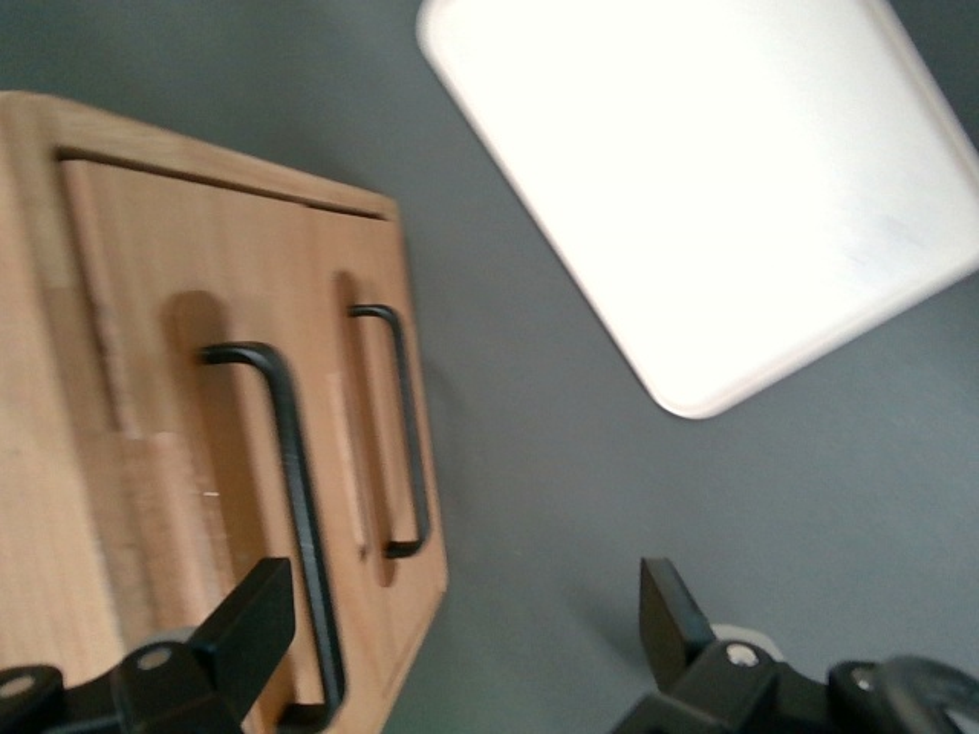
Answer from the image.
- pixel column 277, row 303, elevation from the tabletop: 216 mm
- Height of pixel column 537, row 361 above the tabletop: 0 mm
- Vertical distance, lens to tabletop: 480 mm
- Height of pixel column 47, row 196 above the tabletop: 327 mm
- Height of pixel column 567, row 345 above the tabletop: 0 mm
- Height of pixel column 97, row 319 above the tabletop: 321 mm
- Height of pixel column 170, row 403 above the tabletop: 301 mm
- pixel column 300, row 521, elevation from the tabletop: 285 mm
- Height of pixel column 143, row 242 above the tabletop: 298 mm
